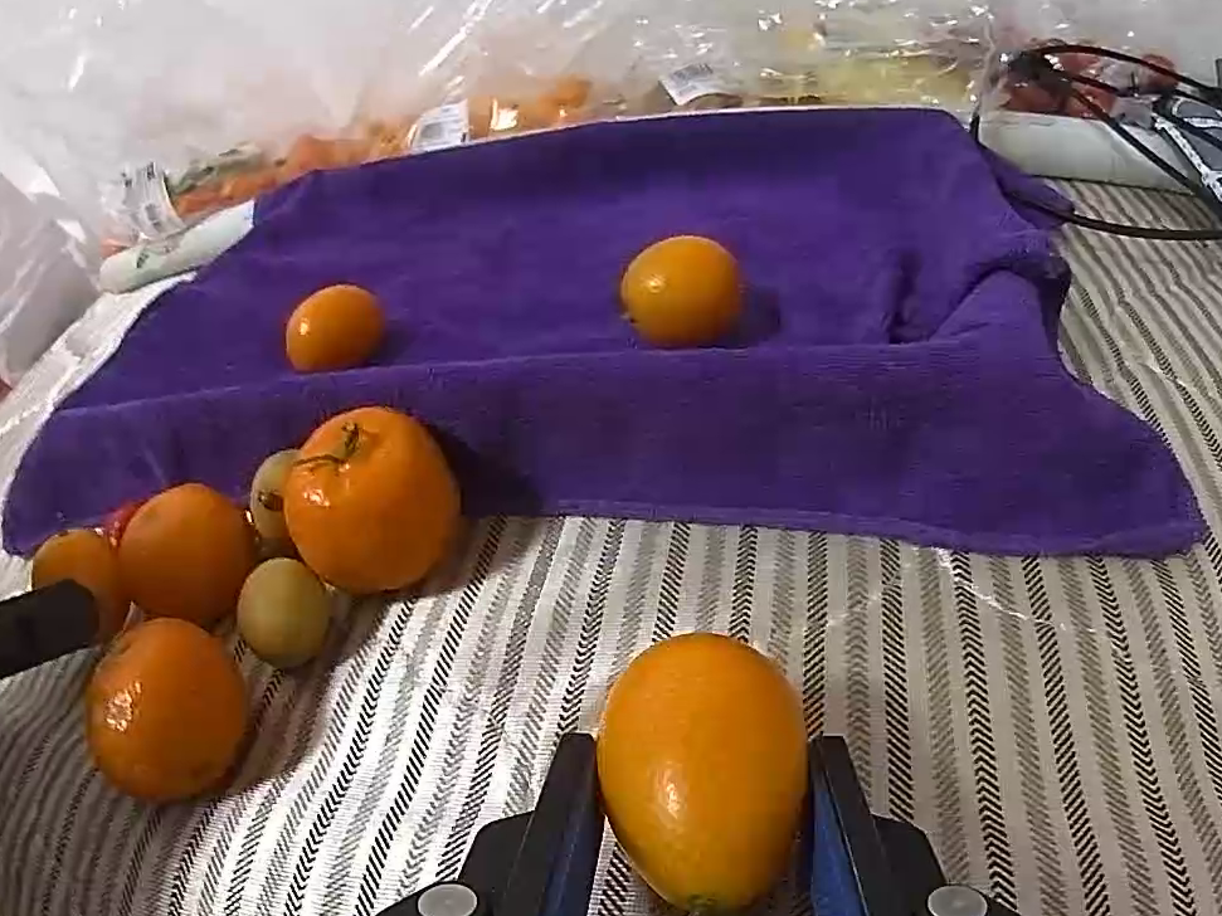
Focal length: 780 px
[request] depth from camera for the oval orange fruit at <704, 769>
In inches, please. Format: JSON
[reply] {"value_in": 3.9}
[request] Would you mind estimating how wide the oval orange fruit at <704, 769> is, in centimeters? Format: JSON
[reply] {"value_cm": 2.9}
